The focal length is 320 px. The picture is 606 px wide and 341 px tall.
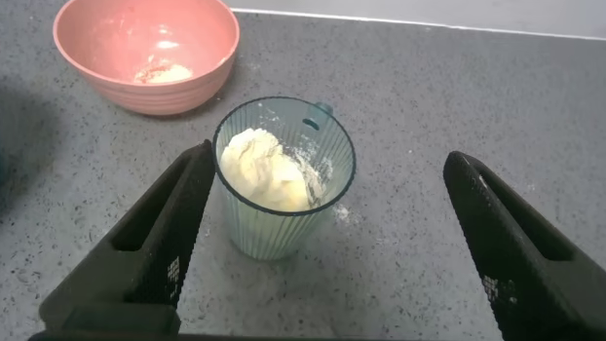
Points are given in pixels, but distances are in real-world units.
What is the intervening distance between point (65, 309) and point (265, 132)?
174 mm

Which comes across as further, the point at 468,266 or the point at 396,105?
the point at 396,105

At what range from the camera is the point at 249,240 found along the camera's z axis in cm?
21.9

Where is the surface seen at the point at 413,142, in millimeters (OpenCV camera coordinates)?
(126, -31, 359)

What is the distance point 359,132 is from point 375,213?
9.9 centimetres

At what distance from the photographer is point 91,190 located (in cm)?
26.0

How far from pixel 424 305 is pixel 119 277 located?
0.839 ft

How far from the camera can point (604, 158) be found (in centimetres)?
41.0

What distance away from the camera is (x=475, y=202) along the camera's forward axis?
9.9 cm

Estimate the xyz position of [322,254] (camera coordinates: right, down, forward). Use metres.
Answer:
(0.017, 0.071, 0.268)

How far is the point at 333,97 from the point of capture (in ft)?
1.227

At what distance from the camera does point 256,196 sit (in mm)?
207

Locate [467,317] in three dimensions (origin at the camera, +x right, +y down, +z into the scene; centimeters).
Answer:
(13.8, 12.3, 26.2)

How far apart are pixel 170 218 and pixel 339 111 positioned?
30.2cm

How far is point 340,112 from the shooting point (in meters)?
0.363

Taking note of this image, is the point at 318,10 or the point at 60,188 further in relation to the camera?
the point at 318,10

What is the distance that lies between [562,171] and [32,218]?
0.542m

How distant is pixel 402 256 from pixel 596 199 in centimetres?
27.3

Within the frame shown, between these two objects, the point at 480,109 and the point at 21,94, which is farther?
the point at 480,109

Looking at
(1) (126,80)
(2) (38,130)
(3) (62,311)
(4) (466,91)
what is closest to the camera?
(3) (62,311)

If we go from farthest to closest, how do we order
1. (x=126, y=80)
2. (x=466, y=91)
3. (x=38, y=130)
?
(x=466, y=91), (x=126, y=80), (x=38, y=130)

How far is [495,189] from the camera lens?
0.096 metres

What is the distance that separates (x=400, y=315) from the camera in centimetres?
25.3
